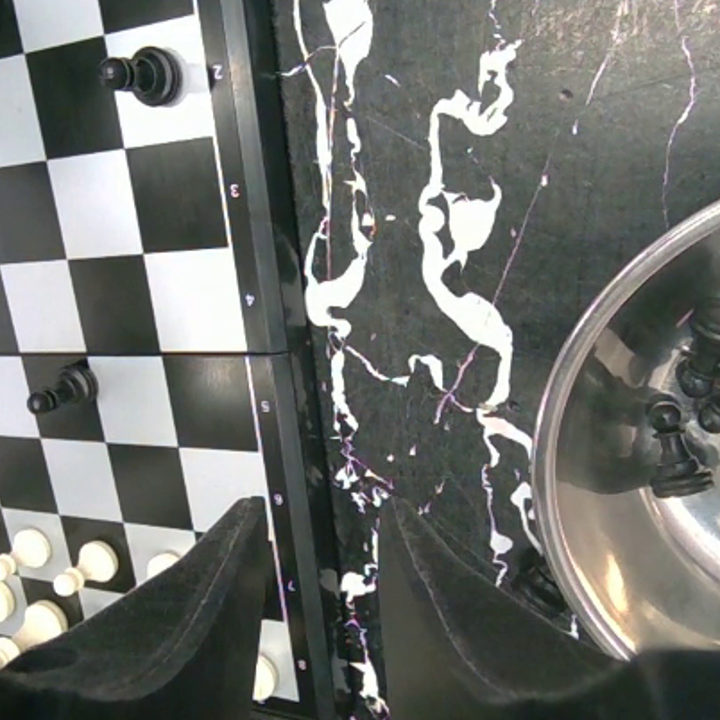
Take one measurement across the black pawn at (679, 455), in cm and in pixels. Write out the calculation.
Physical size: about 2.4 cm
Endpoints: (677, 404), (682, 496)
Apparent size = sqrt((682 - 677)^2 + (496 - 404)^2) = 92 px
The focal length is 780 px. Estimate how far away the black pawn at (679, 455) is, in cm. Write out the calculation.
Depth = focal length * physical size / apparent size = 780 * 2.4 / 92 = 20.3 cm
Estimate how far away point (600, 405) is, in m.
0.194
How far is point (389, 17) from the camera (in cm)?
20.4
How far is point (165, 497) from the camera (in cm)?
27.2
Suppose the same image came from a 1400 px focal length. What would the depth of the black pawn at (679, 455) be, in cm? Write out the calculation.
Depth = focal length * physical size / apparent size = 1400 * 2.4 / 92 = 36.5 cm
